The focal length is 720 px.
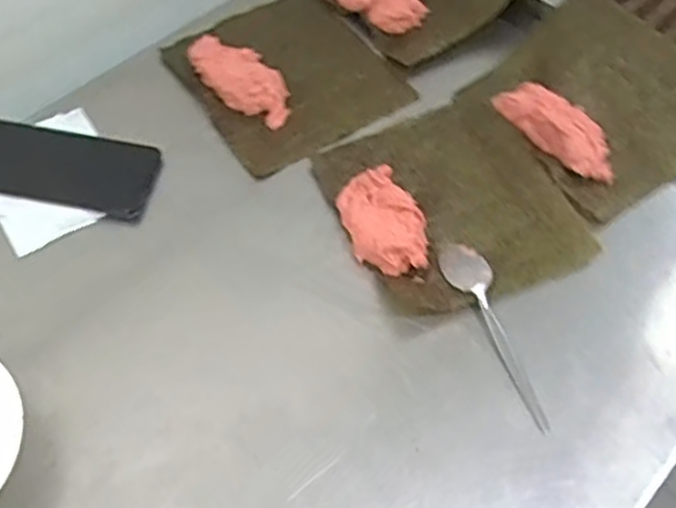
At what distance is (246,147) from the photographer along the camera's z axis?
2.181 ft

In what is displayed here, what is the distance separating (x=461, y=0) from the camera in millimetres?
757

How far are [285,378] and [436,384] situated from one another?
0.370 feet

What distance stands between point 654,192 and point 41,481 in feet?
1.78

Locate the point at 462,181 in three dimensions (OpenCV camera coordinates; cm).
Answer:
(11.1, -6.4, 64.2)

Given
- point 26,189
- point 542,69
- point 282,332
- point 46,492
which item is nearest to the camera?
point 46,492

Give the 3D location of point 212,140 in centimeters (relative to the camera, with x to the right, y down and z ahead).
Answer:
(-11.6, -10.5, 67.2)

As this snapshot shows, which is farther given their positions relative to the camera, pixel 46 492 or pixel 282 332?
pixel 282 332

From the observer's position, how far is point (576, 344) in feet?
1.84

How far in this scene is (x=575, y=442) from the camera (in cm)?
52.2

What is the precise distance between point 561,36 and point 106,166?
0.45 meters

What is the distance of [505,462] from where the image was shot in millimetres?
514

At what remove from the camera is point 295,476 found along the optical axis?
19.73 inches

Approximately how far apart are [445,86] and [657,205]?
0.738ft

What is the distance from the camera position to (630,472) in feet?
1.67

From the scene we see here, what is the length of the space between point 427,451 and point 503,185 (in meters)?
0.25

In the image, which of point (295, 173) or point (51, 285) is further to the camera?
point (295, 173)

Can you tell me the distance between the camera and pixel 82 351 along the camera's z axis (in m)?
0.54

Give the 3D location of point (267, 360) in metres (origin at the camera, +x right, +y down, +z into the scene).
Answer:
(-0.053, 0.080, 0.546)

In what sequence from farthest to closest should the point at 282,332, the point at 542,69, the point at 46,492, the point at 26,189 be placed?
the point at 542,69
the point at 26,189
the point at 282,332
the point at 46,492

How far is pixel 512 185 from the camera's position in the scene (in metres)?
0.64

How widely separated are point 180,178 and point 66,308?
0.494ft
